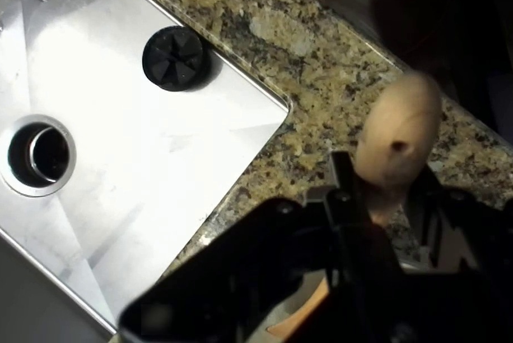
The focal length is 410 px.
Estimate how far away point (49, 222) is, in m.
0.56
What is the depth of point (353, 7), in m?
1.22
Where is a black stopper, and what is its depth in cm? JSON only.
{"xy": [174, 53], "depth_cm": 51.9}
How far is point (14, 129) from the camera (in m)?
0.57
